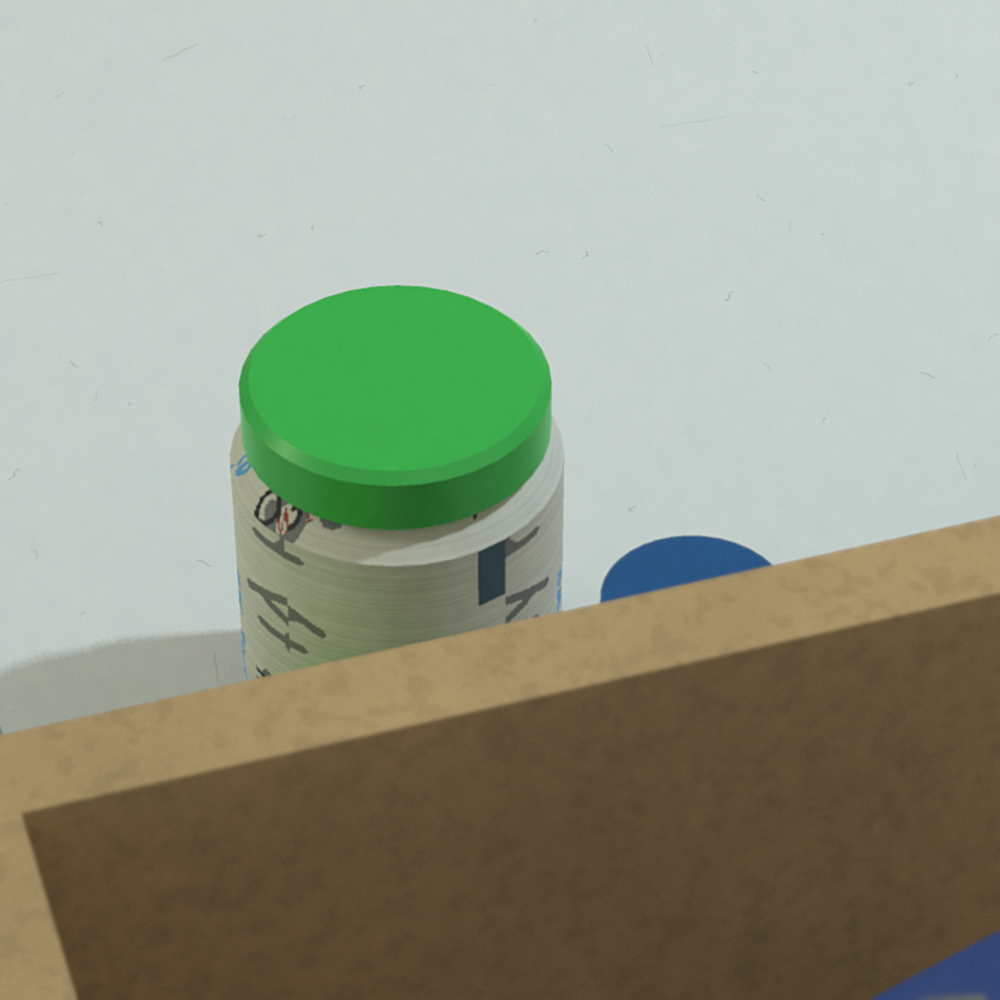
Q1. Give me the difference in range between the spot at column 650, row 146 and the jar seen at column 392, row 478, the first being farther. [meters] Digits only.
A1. 0.242

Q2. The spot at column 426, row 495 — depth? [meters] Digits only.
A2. 0.665

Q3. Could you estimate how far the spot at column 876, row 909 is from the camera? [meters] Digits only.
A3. 0.488

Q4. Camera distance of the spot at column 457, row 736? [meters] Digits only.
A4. 0.440

